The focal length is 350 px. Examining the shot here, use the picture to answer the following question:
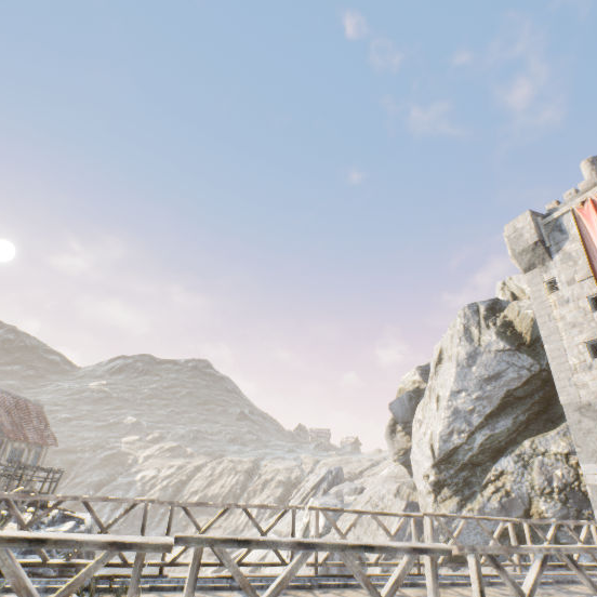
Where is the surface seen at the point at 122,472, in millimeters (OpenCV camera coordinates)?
(-28362, 27965, 53976)

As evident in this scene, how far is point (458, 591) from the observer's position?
6.99 meters

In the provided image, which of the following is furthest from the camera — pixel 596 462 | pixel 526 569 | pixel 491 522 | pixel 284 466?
pixel 284 466

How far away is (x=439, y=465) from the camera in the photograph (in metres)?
19.7

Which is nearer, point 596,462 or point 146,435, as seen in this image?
point 596,462

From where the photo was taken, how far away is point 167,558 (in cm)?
3655

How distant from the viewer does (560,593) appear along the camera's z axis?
7.49 m

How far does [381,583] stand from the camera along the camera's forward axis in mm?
6801

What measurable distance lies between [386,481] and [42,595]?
2820 centimetres

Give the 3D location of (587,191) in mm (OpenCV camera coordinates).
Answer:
(12883, -4735, 16170)

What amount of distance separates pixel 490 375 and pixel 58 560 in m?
20.0

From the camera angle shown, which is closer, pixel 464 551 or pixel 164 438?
pixel 464 551

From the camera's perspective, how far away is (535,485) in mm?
16282

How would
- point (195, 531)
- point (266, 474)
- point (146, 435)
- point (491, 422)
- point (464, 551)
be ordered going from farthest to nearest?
point (146, 435), point (266, 474), point (195, 531), point (491, 422), point (464, 551)

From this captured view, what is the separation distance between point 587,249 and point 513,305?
21.0ft

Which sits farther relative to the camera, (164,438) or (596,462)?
(164,438)

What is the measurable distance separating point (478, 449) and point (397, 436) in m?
13.4

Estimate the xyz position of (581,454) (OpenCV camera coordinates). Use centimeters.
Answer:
(1110, 620, 1413)

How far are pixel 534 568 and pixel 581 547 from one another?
85 cm

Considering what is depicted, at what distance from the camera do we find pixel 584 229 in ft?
52.0

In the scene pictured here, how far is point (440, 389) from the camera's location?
2230cm

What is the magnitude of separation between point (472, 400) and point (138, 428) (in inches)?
3001

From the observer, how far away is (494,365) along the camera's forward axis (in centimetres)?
1947
